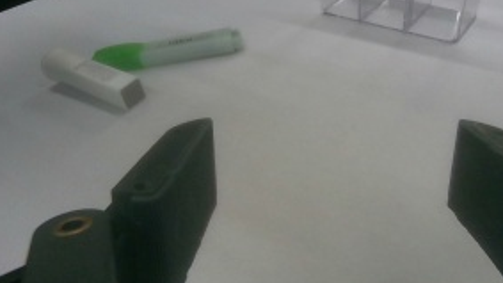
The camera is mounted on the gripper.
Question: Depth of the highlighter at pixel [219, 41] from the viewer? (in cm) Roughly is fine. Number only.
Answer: 31

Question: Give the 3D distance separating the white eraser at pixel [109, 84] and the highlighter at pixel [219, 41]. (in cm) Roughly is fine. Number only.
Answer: 9

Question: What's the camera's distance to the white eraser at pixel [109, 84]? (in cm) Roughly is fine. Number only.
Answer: 27

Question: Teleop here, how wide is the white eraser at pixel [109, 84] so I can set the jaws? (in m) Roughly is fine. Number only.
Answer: 0.02

